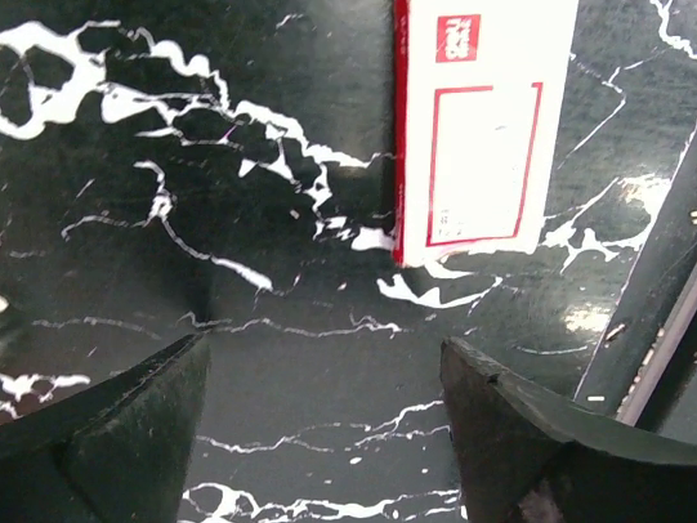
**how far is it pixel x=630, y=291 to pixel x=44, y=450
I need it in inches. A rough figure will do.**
Approx. 8 in.

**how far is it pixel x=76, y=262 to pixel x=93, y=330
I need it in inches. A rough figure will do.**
Approx. 1 in.

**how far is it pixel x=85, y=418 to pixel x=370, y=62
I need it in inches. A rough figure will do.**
Approx. 4 in.

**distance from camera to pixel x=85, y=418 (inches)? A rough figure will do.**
Approx. 3 in.

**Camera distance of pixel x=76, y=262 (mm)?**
Approx. 138 mm.

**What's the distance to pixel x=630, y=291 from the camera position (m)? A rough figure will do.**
Approx. 0.19 m.

